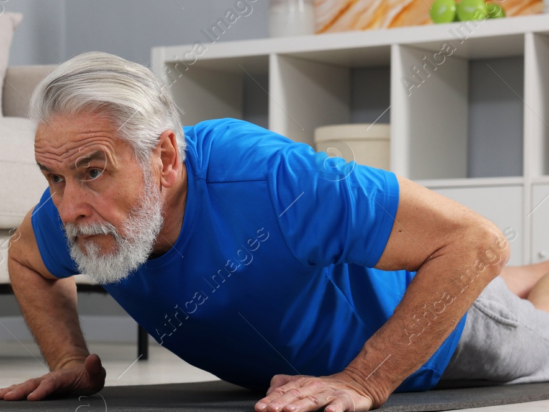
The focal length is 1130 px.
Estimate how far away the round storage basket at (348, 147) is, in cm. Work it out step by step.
Endpoints: (314, 146), (389, 146)
Actual size ≈ 22.2 cm
Apparent size = 389 − 314 = 75 px
Depth = focal length × actual size ÷ apparent size = 1130 × 22.2 ÷ 75 = 334.5 cm
